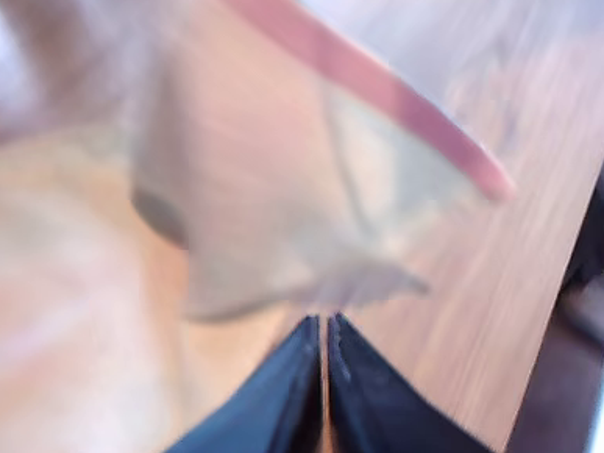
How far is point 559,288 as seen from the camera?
0.37 metres

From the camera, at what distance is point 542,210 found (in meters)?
0.40

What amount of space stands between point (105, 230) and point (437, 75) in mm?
242

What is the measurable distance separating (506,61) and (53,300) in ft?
1.09

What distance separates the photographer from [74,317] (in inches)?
14.20

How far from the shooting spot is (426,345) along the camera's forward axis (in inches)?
13.81

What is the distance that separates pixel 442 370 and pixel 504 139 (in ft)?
0.55

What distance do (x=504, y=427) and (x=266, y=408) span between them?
0.26 m

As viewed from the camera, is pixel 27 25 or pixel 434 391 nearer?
pixel 434 391

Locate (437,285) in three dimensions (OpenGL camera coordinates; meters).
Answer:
(0.071, -0.031, -0.373)

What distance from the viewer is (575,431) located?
1.12 meters

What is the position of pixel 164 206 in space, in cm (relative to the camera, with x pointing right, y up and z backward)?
(-7.9, 1.1, -40.6)

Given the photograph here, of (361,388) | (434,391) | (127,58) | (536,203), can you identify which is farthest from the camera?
(127,58)

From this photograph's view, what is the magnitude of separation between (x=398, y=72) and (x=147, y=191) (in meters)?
0.19

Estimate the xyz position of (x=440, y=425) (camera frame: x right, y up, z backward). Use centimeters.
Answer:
(1.8, -2.5, -9.1)

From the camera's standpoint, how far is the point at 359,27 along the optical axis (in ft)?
1.68

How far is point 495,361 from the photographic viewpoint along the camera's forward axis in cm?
34.5

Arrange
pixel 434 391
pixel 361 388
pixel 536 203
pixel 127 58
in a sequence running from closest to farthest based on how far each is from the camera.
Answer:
pixel 361 388, pixel 434 391, pixel 536 203, pixel 127 58

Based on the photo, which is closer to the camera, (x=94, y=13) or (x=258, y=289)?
(x=258, y=289)

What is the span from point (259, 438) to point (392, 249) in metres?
0.30

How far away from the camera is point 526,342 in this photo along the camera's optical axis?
35.1 centimetres

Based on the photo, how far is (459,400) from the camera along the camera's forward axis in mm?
333
